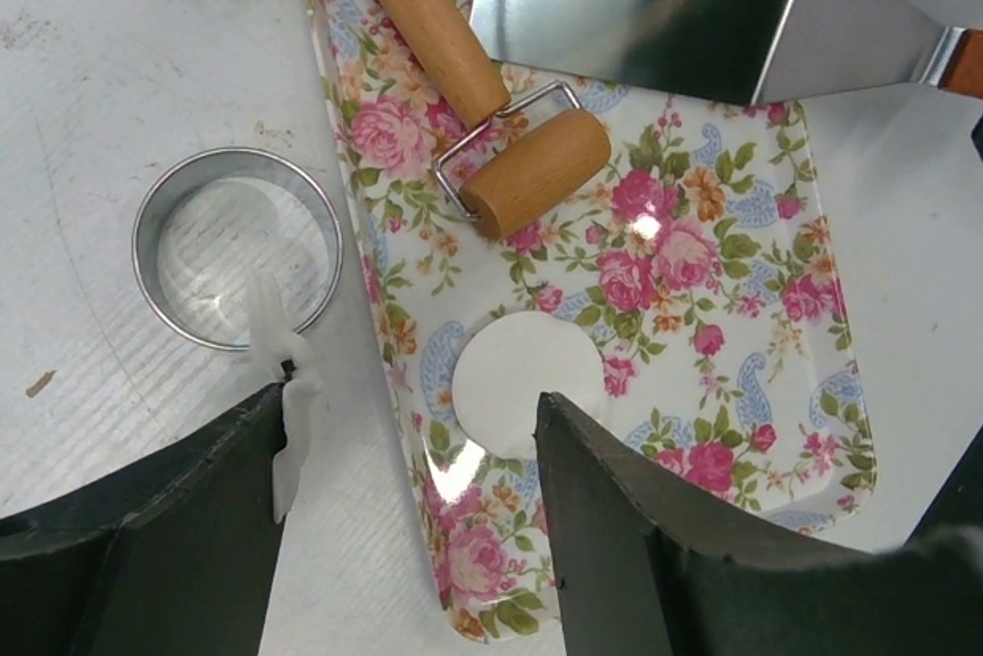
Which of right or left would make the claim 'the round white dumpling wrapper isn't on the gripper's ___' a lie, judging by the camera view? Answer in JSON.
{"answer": "right"}

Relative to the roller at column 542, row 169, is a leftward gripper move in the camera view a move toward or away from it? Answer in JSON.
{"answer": "away from"}

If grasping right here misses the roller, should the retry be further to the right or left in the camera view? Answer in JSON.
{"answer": "right"}

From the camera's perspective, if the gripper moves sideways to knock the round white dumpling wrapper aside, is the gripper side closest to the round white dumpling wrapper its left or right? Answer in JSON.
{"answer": "right"}

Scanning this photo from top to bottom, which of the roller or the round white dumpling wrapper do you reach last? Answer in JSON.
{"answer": "the round white dumpling wrapper"}

